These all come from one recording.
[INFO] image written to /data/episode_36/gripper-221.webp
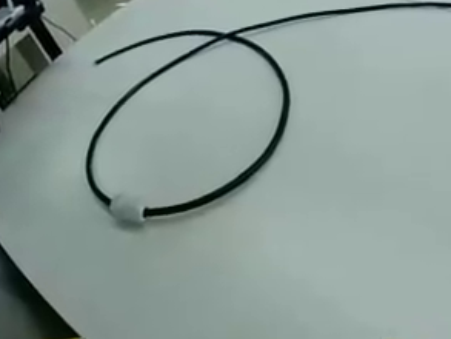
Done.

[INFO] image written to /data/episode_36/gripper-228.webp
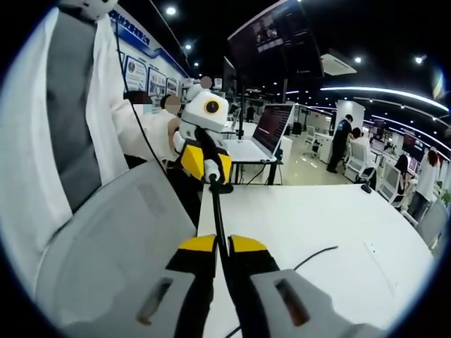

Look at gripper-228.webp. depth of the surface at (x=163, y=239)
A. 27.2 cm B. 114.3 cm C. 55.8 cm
A.
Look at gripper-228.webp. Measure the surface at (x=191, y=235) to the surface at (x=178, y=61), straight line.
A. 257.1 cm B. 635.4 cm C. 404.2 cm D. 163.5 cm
C.
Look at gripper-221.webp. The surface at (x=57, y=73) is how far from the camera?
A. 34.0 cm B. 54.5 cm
B.
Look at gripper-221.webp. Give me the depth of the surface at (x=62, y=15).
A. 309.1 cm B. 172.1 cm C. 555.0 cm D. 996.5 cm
B.
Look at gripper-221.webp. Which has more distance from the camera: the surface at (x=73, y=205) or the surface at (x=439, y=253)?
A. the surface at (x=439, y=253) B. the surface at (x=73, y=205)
B.
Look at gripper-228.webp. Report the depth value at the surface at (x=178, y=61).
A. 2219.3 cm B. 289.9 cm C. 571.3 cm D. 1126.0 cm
B.
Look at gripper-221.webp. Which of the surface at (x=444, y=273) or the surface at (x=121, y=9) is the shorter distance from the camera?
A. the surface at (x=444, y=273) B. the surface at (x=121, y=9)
A.
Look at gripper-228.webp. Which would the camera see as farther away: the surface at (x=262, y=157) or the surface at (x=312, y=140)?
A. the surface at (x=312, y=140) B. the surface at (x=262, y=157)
A.
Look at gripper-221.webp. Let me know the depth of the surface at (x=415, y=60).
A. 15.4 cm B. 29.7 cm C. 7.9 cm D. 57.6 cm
B.
